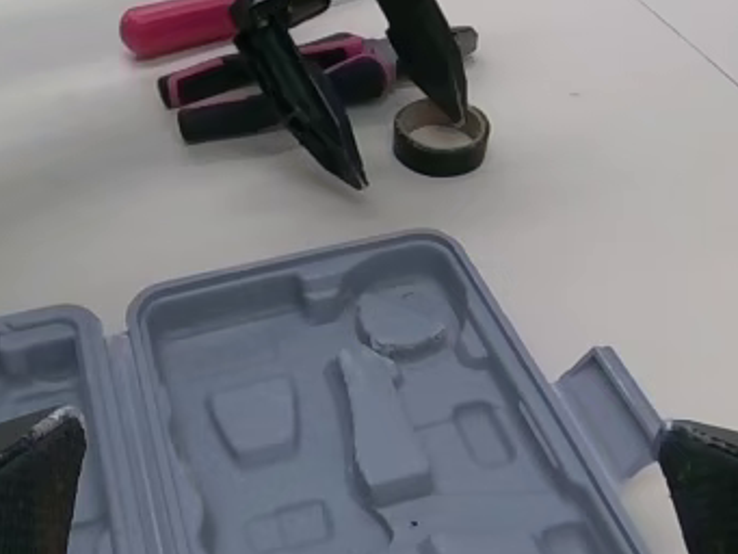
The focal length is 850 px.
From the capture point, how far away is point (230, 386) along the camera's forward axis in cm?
27.3

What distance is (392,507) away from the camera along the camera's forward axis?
0.780 feet

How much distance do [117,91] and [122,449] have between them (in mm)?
227

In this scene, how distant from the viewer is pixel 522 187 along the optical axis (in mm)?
363

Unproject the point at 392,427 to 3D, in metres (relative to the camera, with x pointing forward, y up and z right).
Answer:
(0.250, -0.045, 0.007)

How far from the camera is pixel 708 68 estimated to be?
0.433m

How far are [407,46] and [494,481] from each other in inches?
7.74

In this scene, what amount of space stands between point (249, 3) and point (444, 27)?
8.2cm

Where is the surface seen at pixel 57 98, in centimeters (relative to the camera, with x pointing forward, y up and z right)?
(40.6, 8.5, -15.0)

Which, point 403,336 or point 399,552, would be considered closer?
point 399,552

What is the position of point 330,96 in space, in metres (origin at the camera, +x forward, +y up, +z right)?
(0.339, 0.069, -0.016)

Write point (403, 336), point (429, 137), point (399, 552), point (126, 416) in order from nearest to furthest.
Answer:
point (399, 552) < point (126, 416) < point (403, 336) < point (429, 137)

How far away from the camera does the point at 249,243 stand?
0.333m

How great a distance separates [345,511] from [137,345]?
0.085 m

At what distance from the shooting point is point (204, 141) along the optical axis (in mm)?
381

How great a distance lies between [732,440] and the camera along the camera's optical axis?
91 mm

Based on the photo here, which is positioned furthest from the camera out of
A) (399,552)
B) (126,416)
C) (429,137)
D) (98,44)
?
(98,44)

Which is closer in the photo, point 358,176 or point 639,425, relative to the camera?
point 639,425

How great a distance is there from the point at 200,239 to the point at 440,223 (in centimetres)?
9.6

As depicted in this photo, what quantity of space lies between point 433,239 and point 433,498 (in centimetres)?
10.1

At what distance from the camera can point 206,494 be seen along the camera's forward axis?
244 millimetres

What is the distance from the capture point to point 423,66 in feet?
1.199

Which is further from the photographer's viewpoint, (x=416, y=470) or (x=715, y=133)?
(x=715, y=133)
